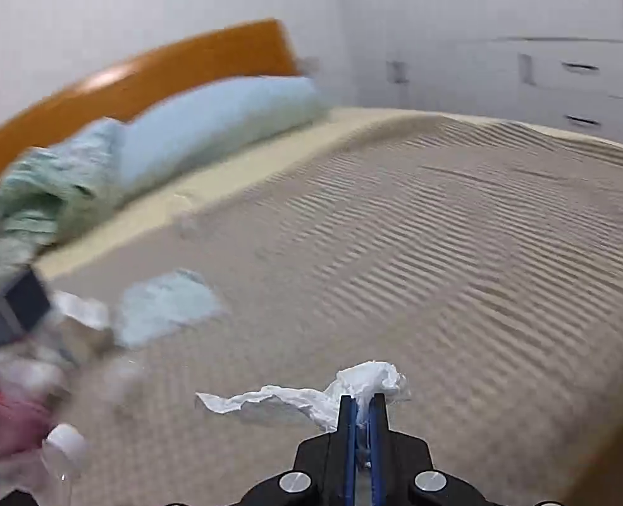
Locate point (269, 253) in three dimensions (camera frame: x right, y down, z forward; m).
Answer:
(-0.058, 0.000, 0.527)

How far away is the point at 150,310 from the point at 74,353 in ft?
0.386

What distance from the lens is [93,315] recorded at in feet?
1.310

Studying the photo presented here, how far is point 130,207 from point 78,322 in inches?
33.67

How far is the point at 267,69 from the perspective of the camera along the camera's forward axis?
193.7 cm

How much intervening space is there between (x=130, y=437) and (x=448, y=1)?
183.0 cm

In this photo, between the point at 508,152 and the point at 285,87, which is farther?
the point at 285,87

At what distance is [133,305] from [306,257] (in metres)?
0.243

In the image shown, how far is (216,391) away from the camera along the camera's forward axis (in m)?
0.297

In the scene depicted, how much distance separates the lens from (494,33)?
125.4 cm

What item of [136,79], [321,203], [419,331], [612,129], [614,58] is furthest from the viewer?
[136,79]

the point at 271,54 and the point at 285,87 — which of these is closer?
the point at 285,87

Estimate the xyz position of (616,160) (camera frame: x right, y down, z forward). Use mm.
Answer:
(544, -194, 539)

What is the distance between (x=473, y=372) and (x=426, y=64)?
1810 mm

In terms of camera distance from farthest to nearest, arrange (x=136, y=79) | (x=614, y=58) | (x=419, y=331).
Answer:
(x=136, y=79) → (x=614, y=58) → (x=419, y=331)

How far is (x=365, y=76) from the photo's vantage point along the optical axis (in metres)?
2.172

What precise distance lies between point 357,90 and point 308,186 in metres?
1.806

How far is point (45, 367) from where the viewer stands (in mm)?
305

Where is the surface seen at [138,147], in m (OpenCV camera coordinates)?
(-0.600, -0.375, 1.220)

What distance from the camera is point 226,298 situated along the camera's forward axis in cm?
44.3

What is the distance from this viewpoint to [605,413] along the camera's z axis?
0.224 meters

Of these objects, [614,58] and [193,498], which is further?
[614,58]

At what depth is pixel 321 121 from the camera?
146.9 cm
